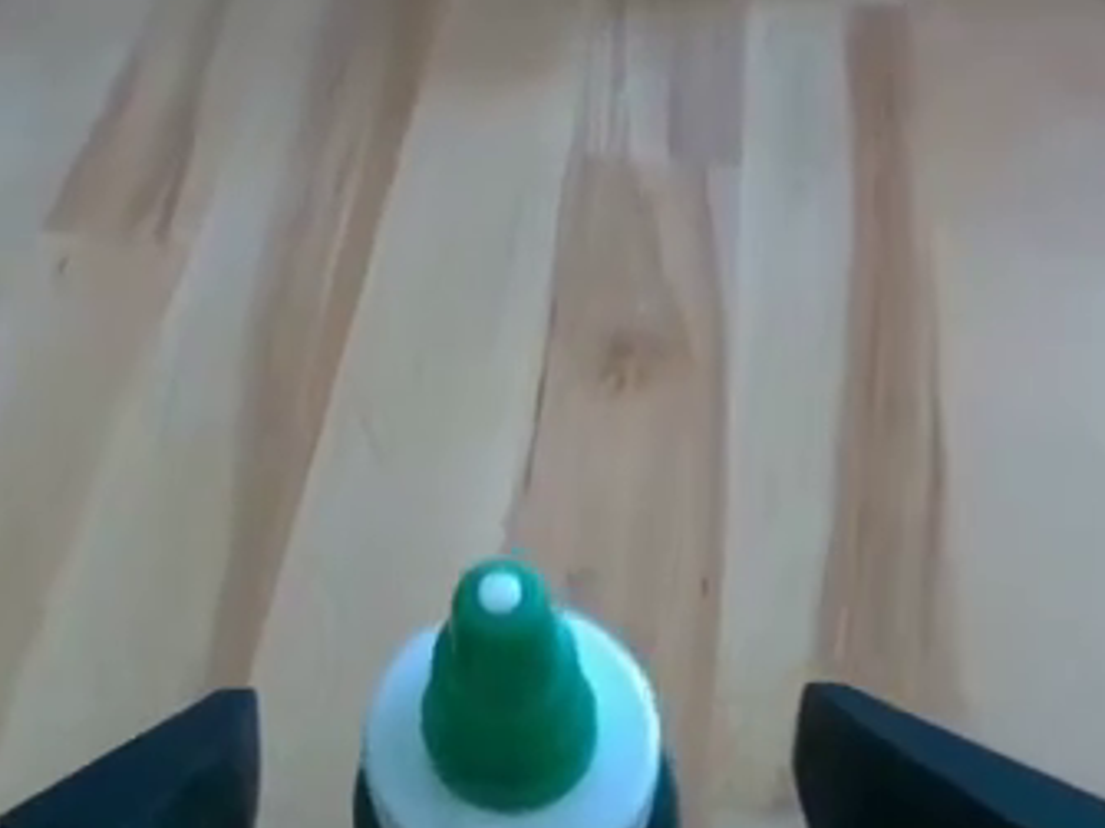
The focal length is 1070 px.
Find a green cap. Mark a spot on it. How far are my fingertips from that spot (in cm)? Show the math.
Where the fingertips would meet: pixel (558, 748), depth ≈ 10.9 cm
Green cap: pixel (506, 700), depth ≈ 8.3 cm
Forward = object depth − fingertip depth = 8.3 − 10.9 = -2.6 cm
Right of the fingertips ≈ -0.7 cm
Down from the fingertips ≈ -0.8 cm
Distance = √(forward² + right² + down²) = √((-2.6)² + (-0.7)² + (-0.8)²) = 2.8 cm
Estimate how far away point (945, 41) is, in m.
0.288
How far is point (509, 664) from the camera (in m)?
0.080
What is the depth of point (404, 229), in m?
0.267
